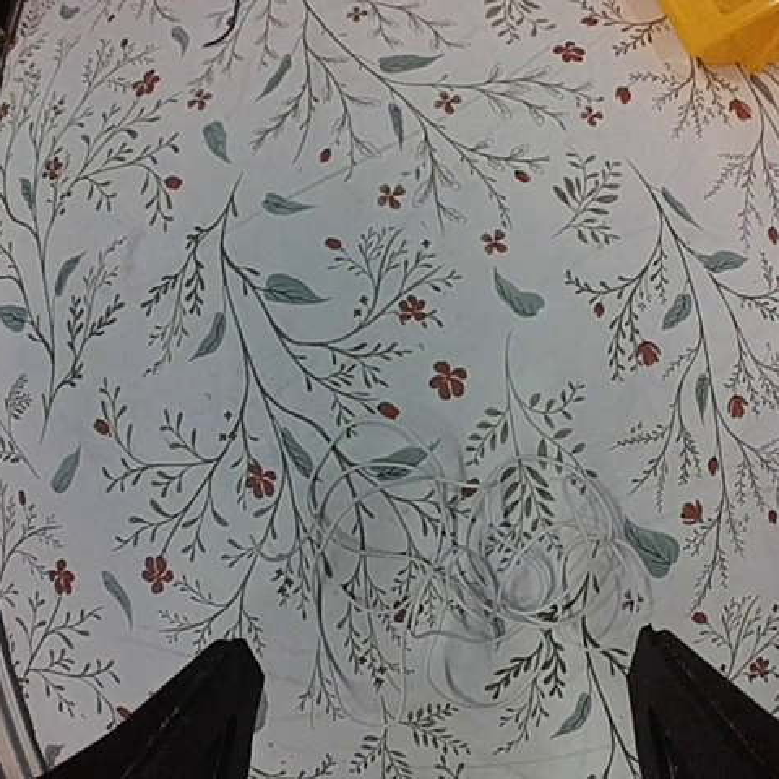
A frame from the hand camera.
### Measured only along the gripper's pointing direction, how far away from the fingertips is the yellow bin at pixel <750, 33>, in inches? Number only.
8.5

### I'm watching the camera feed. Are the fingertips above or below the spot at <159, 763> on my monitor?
above

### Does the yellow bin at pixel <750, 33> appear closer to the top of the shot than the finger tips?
yes

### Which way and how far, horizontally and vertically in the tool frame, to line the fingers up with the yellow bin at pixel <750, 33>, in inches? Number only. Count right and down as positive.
6.6, -6.4

